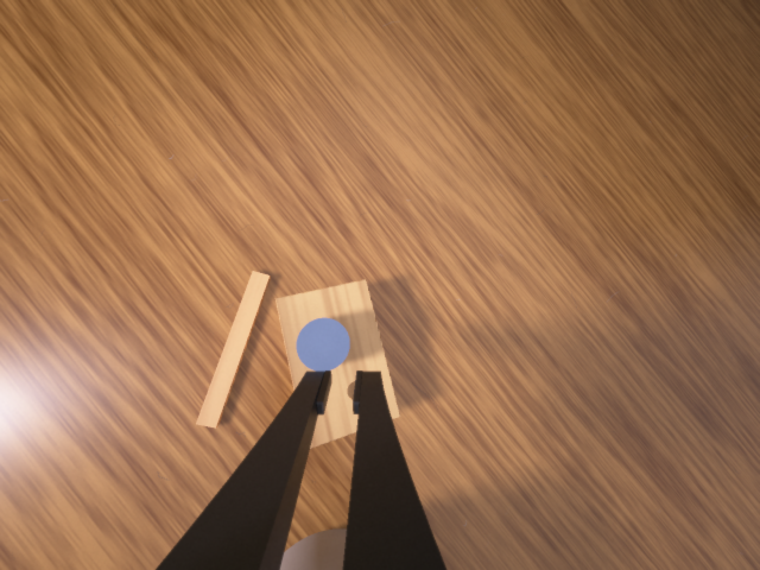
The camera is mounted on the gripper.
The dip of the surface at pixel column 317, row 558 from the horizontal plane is 83°.
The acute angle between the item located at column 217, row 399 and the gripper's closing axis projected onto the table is 76°.
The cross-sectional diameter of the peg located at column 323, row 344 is 2.4 cm.
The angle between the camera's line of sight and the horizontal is 74°.
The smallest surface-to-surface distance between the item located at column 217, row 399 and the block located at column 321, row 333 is 1.0 cm.
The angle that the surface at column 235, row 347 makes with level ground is 1°.
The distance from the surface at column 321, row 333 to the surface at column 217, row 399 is 6.7 cm.
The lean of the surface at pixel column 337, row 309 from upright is 90°.
